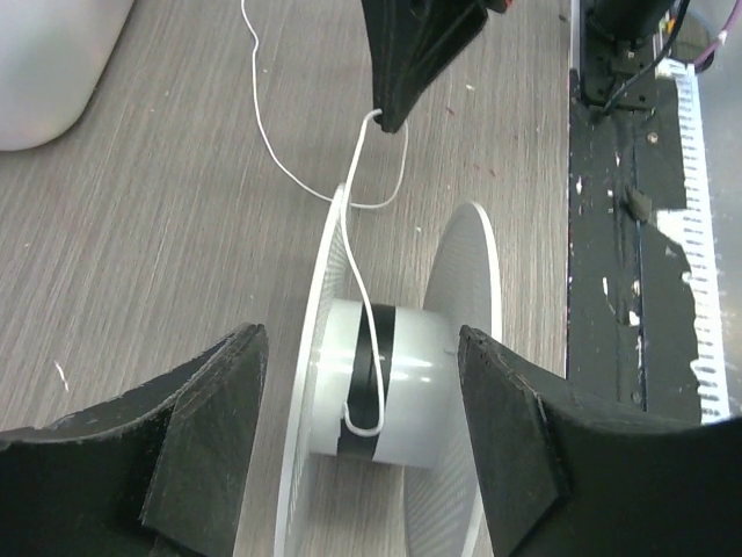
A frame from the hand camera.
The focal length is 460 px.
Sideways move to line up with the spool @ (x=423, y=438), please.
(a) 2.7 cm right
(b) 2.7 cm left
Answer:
(a) 2.7 cm right
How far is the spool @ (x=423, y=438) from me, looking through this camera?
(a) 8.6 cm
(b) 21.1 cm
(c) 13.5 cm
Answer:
(b) 21.1 cm
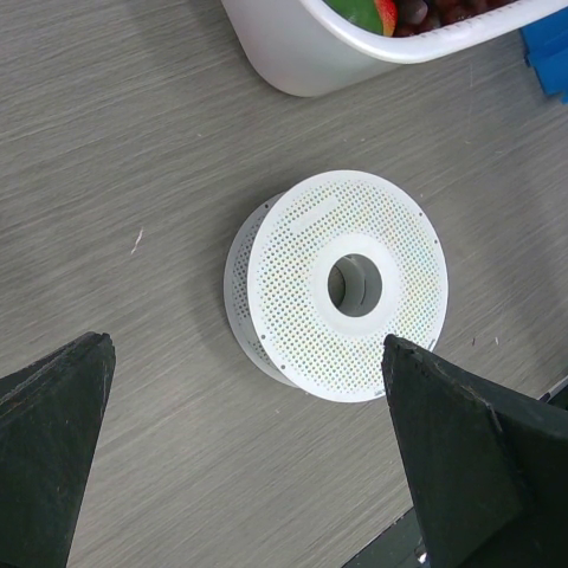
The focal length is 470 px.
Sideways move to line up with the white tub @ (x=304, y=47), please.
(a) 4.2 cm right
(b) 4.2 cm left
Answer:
(a) 4.2 cm right
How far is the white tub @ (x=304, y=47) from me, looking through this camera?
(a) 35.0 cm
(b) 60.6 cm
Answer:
(a) 35.0 cm
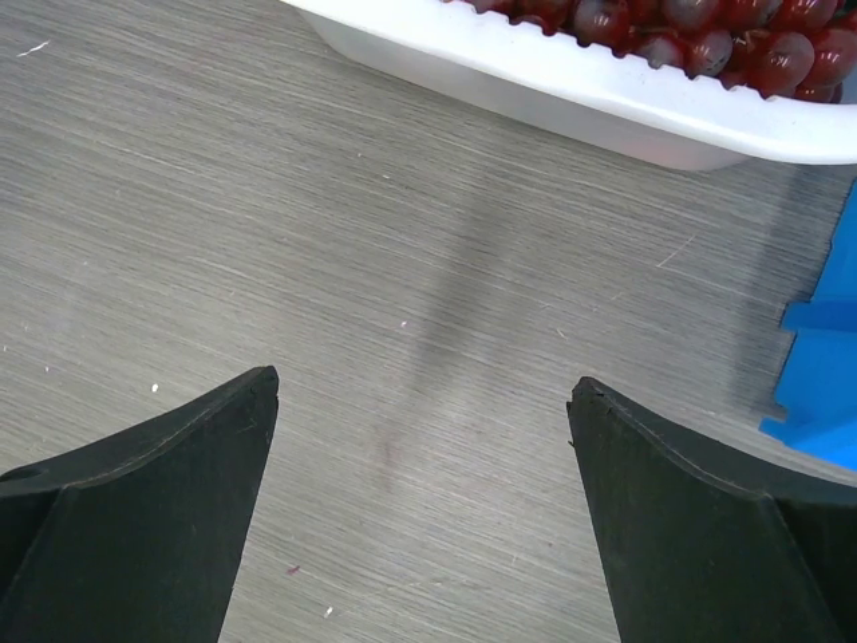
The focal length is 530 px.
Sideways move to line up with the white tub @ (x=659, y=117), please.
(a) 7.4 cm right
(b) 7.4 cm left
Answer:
(a) 7.4 cm right
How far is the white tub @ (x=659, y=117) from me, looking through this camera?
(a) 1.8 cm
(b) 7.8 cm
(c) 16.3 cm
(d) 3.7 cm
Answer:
(c) 16.3 cm
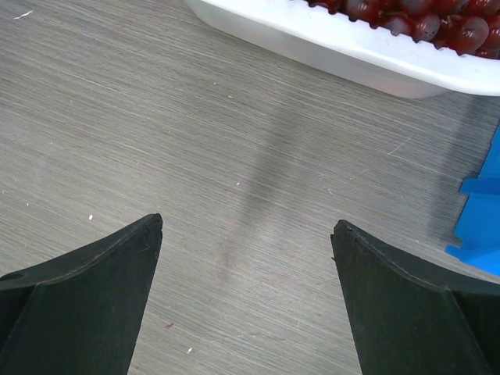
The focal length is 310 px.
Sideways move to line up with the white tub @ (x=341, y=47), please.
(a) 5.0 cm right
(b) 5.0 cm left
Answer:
(a) 5.0 cm right
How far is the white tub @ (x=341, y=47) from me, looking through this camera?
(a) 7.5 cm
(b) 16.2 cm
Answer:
(b) 16.2 cm
